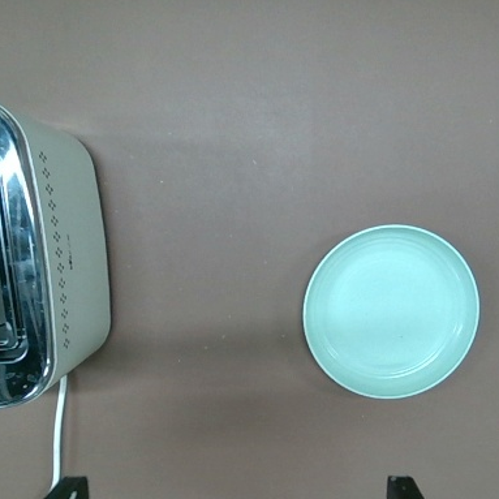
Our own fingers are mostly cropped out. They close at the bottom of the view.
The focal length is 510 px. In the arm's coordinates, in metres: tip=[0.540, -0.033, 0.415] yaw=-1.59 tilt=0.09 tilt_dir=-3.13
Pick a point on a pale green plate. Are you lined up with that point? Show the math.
Pale green plate: at (391, 310)
Going straight down, the gripper lands at: (261, 285)
Gap right in the picture ≈ 0.150 m
Gap up in the picture ≈ -0.031 m
Picture right, in the arm's axes = (cos(yaw), sin(yaw)) = (cos(-1.59), sin(-1.59)) = (-0.019, -1.000)
Picture up, in the arm's axes = (-sin(yaw), cos(yaw)) = (1.000, -0.019)
Move = gap right · picture right + gap up · picture up = 0.150 · (-0.019, -1.000) + (-0.031) · (1.000, -0.019) = (-0.034, -0.149) m
New position = tip + move = (0.540, -0.033) + (-0.034, -0.149) = (0.506, -0.182) m
Distance to move = √((-0.034)² + (-0.149)²) = 0.153 m
Lined up (within 0.02 m)? 0.153 ≥ 0.02, so no
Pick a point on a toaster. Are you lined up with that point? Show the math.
Toaster: at (65, 250)
Going straight down, the gripper lands at: (261, 285)
Gap right in the picture ≈ -0.167 m
Gap up in the picture ≈ 0.055 m
Picture right, in the arm's axes = (cos(yaw), sin(yaw)) = (cos(-1.59), sin(-1.59)) = (-0.019, -1.000)
Picture up, in the arm's axes = (-sin(yaw), cos(yaw)) = (1.000, -0.019)
Move = gap right · picture right + gap up · picture up = -0.167 · (-0.019, -1.000) + 0.055 · (1.000, -0.019) = (0.058, 0.166) m
New position = tip + move = (0.540, -0.033) + (0.058, 0.166) = (0.598, 0.133) m
Distance to move = √(0.058² + 0.166²) = 0.176 m
Lined up (within 0.02 m)? 0.176 ≥ 0.02, so no
